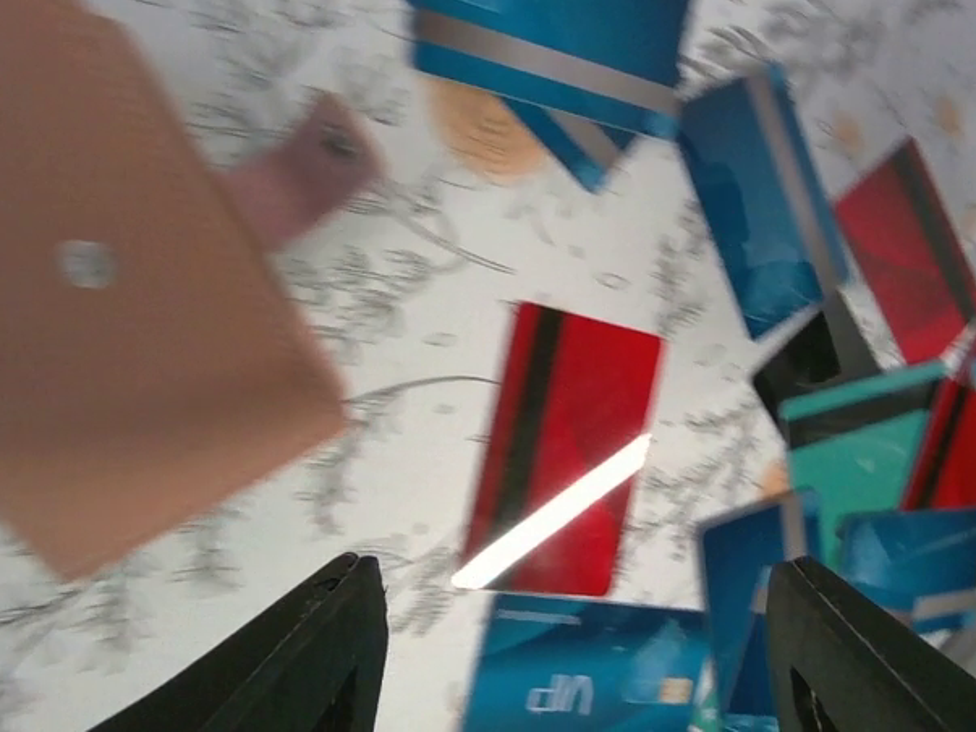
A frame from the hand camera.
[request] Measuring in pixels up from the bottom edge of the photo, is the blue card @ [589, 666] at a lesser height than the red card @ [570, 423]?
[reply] Yes
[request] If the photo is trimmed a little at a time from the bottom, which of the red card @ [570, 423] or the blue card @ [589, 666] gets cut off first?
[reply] The blue card
